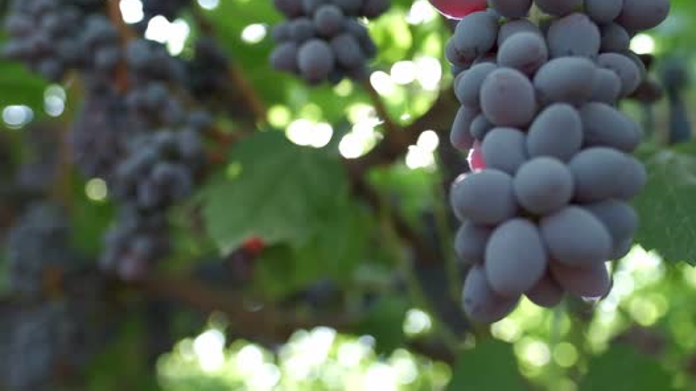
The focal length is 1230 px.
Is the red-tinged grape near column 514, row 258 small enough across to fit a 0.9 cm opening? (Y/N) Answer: N
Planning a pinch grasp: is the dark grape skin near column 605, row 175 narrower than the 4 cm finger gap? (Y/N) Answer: Y
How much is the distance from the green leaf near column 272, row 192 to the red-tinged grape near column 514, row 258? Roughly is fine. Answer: Approximately 32 cm
